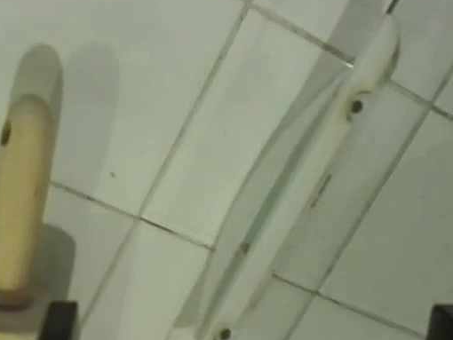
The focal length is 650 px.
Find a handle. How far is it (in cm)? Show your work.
Pixel: (28, 129)
Edge pixels: (5, 306), (32, 95)
Size in the image = sqrt((32 - 5)^2 + (306 - 95)^2) = 213 px
Actual size ≈ 9.0 cm
Depth = focal length * actual size / size in the image = 650 * 9.0 / 213 = 27.5 cm
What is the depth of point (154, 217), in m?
0.323
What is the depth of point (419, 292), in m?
0.378
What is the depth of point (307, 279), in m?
0.357
